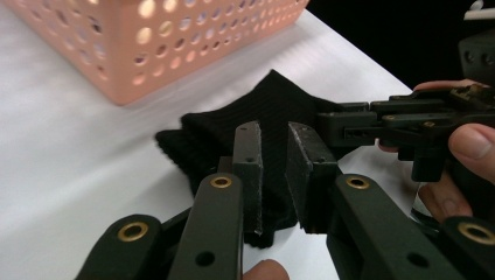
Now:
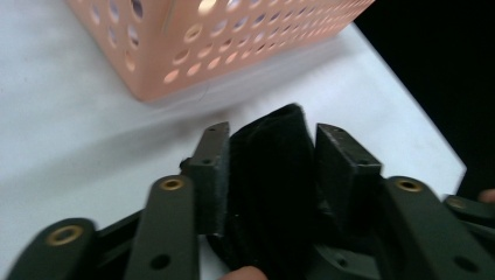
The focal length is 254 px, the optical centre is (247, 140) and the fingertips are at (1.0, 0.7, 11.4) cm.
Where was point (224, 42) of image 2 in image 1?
[177, 43]
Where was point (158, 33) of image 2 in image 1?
[115, 42]
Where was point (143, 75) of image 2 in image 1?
[115, 82]
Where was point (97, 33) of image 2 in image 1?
[72, 56]
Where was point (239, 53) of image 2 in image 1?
[197, 50]
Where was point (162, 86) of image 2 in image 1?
[135, 90]
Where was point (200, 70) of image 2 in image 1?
[164, 70]
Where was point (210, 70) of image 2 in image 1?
[175, 69]
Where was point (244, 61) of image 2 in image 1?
[205, 58]
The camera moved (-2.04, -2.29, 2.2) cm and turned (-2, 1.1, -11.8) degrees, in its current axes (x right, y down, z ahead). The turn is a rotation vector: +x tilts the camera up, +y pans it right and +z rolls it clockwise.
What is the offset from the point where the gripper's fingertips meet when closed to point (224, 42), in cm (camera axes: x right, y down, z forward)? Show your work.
Same point in image 1: (177, 43)
Lens distortion: small
Corrected for the turn = (177, 43) rotated by (2, -1.1, 11.8) degrees = (193, 19)
Parallax in x = 193 - 224 = -31 px
Pixels from centre = 193 - 247 = -54 px
Depth = (focal length * move right - pixels from centre * move ahead) / parallax = (254 * (-2.04) - (-54) * 2.2) / (-31) = (-518.16 - (-118.8)) / (-31) = -399.36 / (-31) = 12.9 cm
Right of the camera = (x - centre x) * depth / focal length = (224 - 247) * 12.9 / 254 = -1.2 cm
Down from the camera = (y - centre y) * depth / focal length = (42 - 140) * 12.9 / 254 = -5.0 cm
Offset = (right, down, depth) - fingertips = (-1.2, -5.0, 12.9) - (1.0, 0.7, 11.4) = (-2.2, -5.7, 1.5) cm
Between the fingers? no
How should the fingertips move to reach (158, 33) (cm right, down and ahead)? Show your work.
Same point in image 1: (115, 42)
Lens distortion: small
Corrected for the turn = (115, 42) rotated by (2, -1.1, 11.8) degrees = (131, 4)
Parallax in y = 4 - 33 = -29 px
Pixels from centre = 4 - 140 = -136 px
Depth = (focal length * move down - pixels from centre * move ahead) / parallax = (254 * (-2.29) - (-136) * 2.2) / (-29) = (-581.66 - (-299.2)) / (-29) = -282.46 / (-29) = 9.7 cm
Right of the camera = (x - centre x) * depth / focal length = (158 - 247) * 9.7 / 254 = -3.4 cm
Down from the camera = (y - centre y) * depth / focal length = (33 - 140) * 9.7 / 254 = -4.1 cm
Offset = (right, down, depth) - fingertips = (-3.4, -4.1, 9.7) - (1.0, 0.7, 11.4) = (-4.4, -4.8, -1.7) cm
Between the fingers? no
